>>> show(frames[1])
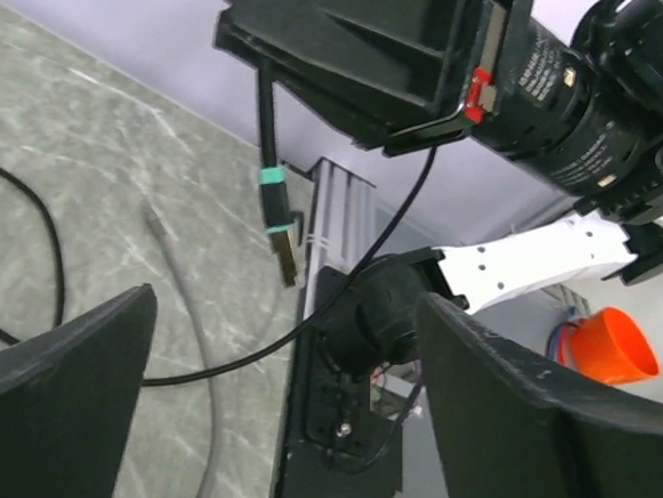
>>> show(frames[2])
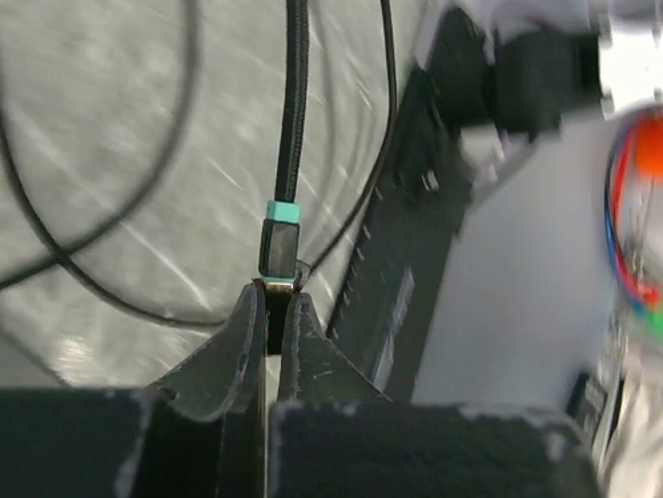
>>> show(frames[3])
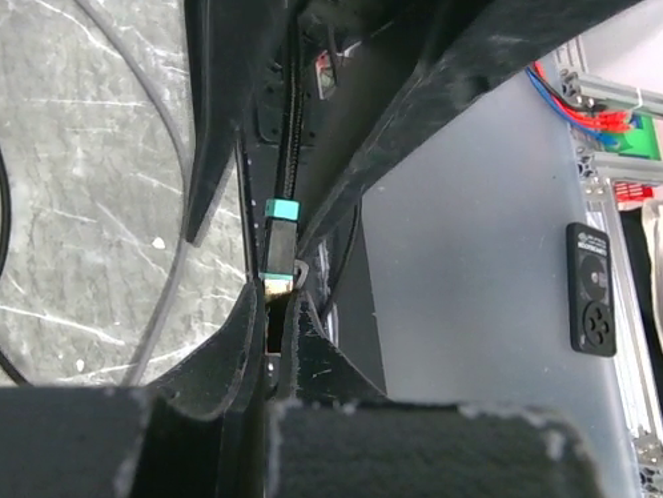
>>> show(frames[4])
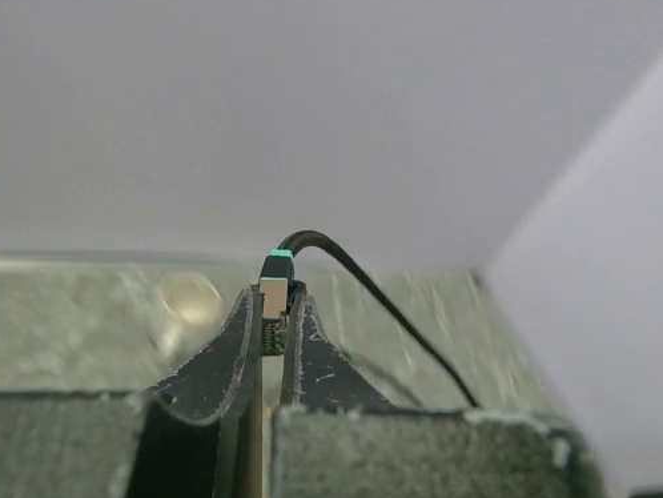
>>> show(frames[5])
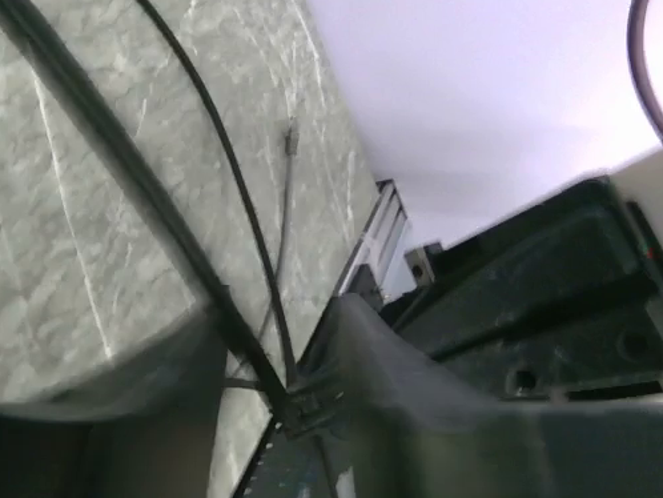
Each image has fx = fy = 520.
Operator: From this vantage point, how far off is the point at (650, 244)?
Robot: 16.2 cm
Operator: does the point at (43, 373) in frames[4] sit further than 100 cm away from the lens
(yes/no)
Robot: No
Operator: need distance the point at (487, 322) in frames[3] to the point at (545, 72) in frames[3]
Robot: 38.4 cm
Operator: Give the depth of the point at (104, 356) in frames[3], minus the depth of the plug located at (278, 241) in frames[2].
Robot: 23.0 cm
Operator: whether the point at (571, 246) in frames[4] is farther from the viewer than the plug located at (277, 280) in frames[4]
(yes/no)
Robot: Yes
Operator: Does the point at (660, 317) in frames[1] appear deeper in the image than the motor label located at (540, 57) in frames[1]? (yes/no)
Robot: Yes
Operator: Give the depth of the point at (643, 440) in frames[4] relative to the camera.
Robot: 83.7 cm
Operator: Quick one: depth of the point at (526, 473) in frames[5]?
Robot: 3.3 cm
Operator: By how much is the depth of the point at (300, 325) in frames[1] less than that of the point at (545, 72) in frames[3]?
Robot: 22.3 cm
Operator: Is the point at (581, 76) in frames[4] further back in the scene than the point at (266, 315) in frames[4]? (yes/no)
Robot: Yes
